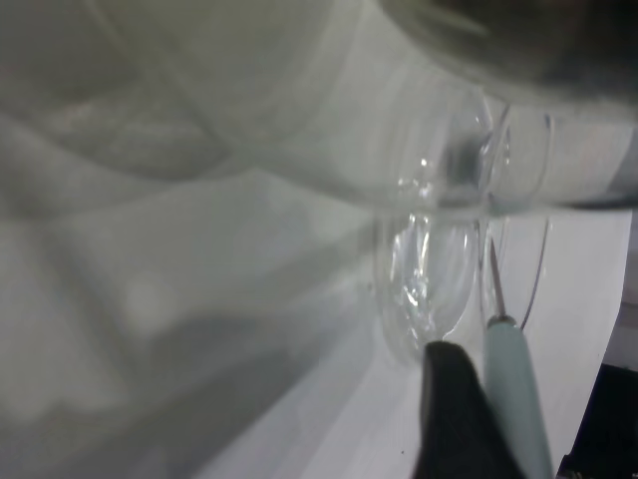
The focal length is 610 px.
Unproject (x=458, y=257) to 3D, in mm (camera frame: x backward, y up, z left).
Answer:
(-223, -4, -48)

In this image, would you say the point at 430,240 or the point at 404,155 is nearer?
the point at 404,155

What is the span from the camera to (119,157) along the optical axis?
9.1 cm

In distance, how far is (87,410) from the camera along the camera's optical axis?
9.1 cm

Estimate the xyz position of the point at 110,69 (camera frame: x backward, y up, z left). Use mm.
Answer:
(-88, 25, 31)

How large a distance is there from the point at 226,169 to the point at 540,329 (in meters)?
0.31

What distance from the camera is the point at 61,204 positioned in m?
0.08

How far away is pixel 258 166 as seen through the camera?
0.392 feet

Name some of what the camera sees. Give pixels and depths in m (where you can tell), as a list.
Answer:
- lid (423,269): 0.196 m
- handle (509,374)

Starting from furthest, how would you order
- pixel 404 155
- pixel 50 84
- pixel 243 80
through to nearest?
pixel 404 155 > pixel 243 80 > pixel 50 84

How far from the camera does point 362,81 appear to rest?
14.7 cm

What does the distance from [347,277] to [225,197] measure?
5.3 cm

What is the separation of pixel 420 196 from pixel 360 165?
0.127ft

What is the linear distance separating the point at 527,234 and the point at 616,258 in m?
0.46

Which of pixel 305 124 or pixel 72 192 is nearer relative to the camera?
pixel 72 192

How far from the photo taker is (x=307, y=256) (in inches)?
5.47

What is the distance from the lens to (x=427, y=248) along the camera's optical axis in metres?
0.20

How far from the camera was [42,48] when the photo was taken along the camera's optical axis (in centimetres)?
7.9
